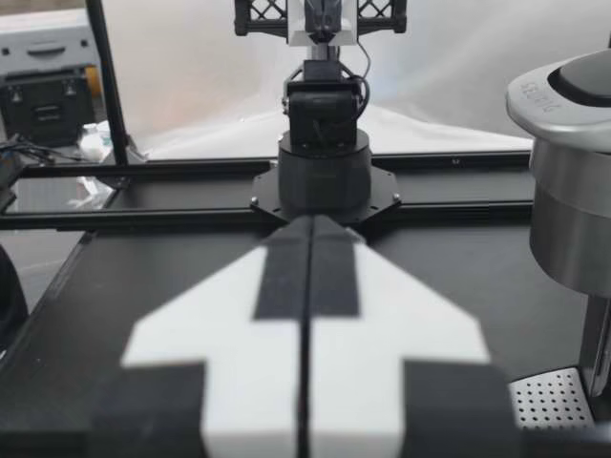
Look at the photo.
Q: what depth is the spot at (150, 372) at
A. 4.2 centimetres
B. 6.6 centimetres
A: B
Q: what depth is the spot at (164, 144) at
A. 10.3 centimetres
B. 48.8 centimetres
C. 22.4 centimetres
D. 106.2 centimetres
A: D
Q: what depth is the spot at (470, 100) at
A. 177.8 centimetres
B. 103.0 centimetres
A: B
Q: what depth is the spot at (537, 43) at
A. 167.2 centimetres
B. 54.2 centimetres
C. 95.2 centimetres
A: C
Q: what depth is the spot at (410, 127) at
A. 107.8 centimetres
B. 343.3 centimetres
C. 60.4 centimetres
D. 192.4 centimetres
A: A
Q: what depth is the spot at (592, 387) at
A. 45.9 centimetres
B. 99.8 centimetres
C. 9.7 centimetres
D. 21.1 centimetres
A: A
